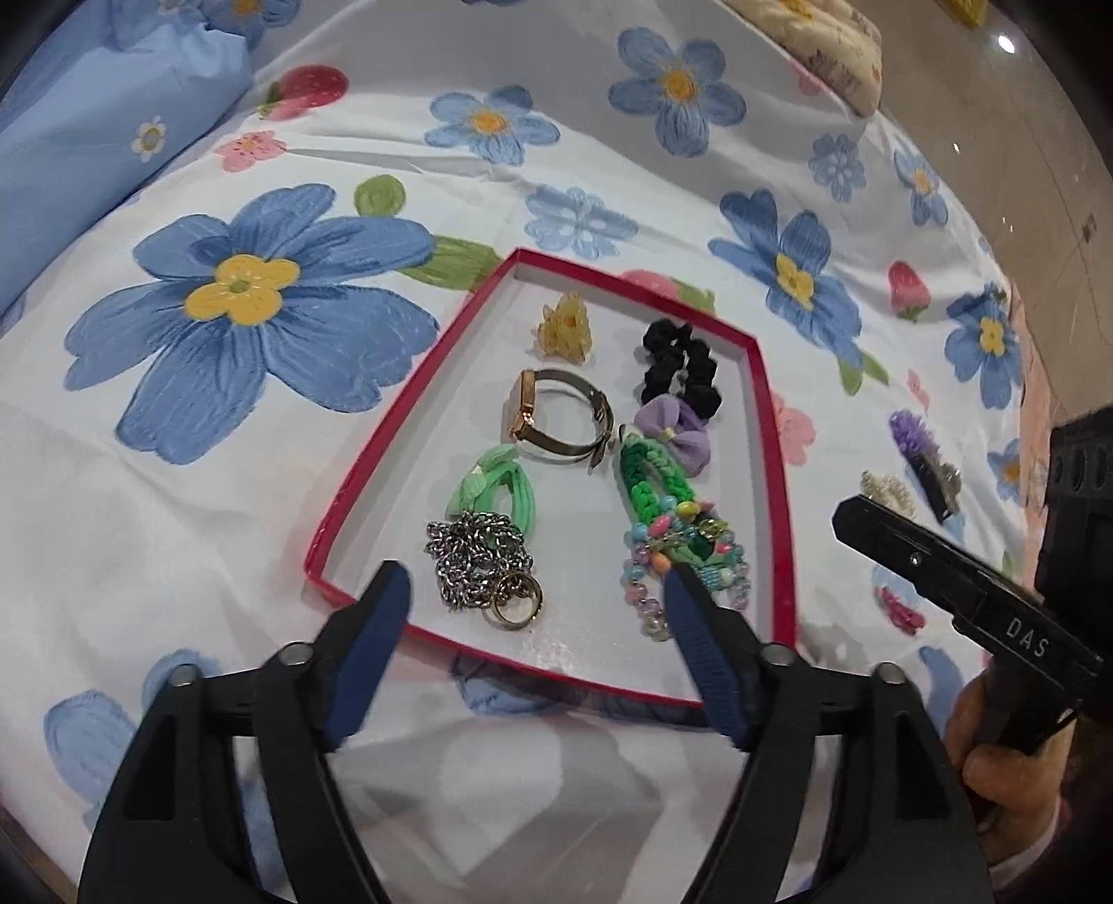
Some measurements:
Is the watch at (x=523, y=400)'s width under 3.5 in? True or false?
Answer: true
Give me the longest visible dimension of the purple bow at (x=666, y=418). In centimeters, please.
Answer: 5.0 cm
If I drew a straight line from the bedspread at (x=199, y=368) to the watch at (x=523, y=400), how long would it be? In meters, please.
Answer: 0.190 m
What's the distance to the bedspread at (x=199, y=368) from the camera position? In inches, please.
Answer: 7.3 in
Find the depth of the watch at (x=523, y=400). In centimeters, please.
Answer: 21.8 cm
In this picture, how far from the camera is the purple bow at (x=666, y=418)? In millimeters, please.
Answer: 241 mm
